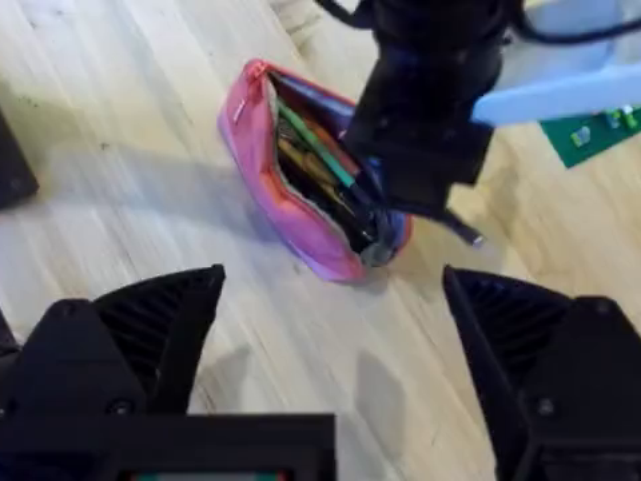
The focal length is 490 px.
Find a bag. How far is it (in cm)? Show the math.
Pixel: (283, 118)
Edges: (256, 60), (365, 274)
Size in pixels = √((365 − 256)² + (274 − 60)²) = 240 px
Physical size ≈ 20.5 cm
Depth = focal length × physical size / size in pixels = 490 × 20.5 / 240 = 41.9 cm
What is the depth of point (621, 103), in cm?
19.4
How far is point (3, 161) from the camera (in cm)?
43.8
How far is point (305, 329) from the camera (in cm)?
45.8
